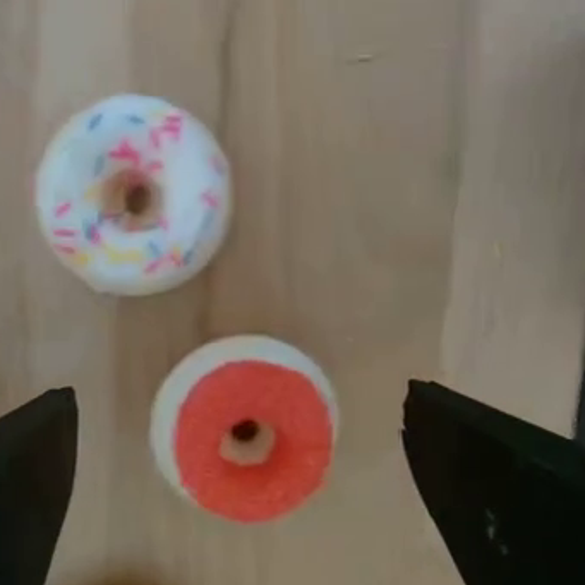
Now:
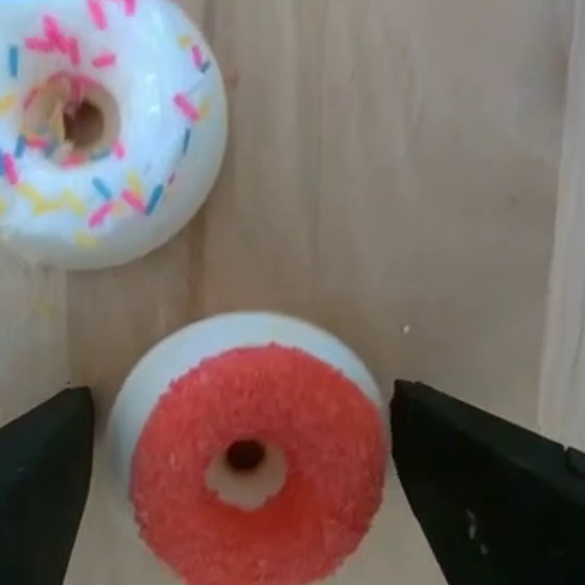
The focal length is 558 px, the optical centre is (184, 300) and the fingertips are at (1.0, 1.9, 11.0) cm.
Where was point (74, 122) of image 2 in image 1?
[131, 197]
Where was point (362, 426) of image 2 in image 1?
[322, 412]
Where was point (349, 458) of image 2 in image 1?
[312, 434]
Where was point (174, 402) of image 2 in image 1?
[198, 395]
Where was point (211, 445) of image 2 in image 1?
[224, 424]
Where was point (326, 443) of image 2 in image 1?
[299, 424]
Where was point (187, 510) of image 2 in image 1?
[209, 466]
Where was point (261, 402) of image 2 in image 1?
[256, 397]
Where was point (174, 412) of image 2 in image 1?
[198, 402]
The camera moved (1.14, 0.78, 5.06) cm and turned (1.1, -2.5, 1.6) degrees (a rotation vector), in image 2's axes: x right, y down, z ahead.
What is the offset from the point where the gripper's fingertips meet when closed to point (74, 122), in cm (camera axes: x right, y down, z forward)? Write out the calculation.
Same point in image 1: (131, 197)
Lens distortion: small
With the camera's turn undone = (131, 197) rotated by (-1.1, 2.5, -1.6) degrees = (153, 210)
Parallax in y = 210 − 122 = 88 px
Pixels from centre = 210 − 300 = -90 px
Depth = (focal length × move down − pixels from centre × move ahead) / parallax = (558 × 0.78 − (-90) × 5.06) / 88 = (435.24 − (-455.4)) / 88 = 890.64 / 88 = 10.1 cm
Right of the camera = (x − centre x) × depth / focal length = (74 − 184) × 10.1 / 558 = -2.0 cm
Down from the camera = (y − centre y) × depth / focal length = (122 − 300) × 10.1 / 558 = -3.2 cm
From the fingertips = (right, down, depth) − fingertips = (-2.0, -3.2, 10.1) − (1.0, 1.9, 11.0) = (-3.0, -5.1, -0.9) cm
Between the fingers? no
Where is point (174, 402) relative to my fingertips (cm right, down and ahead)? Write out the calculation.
Same point in image 1: (198, 395)
Lens distortion: small
With the camera's turn undone = (198, 395) rotated by (-1.1, 2.5, -1.6) degrees = (225, 406)
Parallax in x = 225 − 174 = 51 px
Pixels from centre = 225 − 184 = 41 px
Depth = (focal length × move right − pixels from centre × move ahead) / parallax = (558 × 1.14 − 41 × 5.06) / 51 = (636.12 − 207.46) / 51 = 428.66 / 51 = 8.4 cm
Right of the camera = (x − centre x) × depth / focal length = (174 − 184) × 8.4 / 558 = -0.2 cm
Down from the camera = (y − centre y) × depth / focal length = (402 − 300) × 8.4 / 558 = 1.5 cm
From the fingertips = (right, down, depth) − fingertips = (-0.2, 1.5, 8.4) − (1.0, 1.9, 11.0) = (-1.2, -0.4, -2.6) cm
Between the fingers? maybe
